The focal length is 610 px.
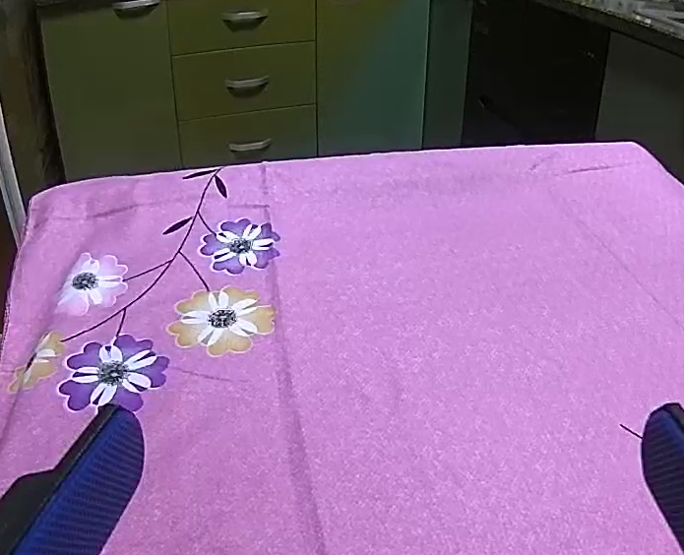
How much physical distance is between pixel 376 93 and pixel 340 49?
0.213 metres

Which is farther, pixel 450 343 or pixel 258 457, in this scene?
pixel 450 343

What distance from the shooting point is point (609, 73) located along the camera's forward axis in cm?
116.1

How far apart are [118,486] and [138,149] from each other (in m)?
1.927

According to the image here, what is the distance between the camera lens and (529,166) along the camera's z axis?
564mm

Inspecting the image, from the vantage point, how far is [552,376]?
35.4 cm

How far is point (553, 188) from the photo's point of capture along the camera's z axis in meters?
0.539

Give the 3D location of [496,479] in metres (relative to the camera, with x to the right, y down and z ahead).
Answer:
(0.078, 0.105, 0.294)

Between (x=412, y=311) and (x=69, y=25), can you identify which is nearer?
(x=412, y=311)

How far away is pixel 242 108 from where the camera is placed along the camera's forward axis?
6.235ft

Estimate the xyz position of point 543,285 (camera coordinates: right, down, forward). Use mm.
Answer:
(149, 7, 431)

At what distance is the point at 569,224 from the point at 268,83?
156.1 centimetres

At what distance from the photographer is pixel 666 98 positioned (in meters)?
1.020

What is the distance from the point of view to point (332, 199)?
52.2cm

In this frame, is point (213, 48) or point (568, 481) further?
point (213, 48)

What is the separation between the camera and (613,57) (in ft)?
3.734

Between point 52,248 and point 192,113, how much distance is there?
1.492 metres

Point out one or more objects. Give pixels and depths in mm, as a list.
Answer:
- pink flowered tablecloth [445,346]: 380 mm
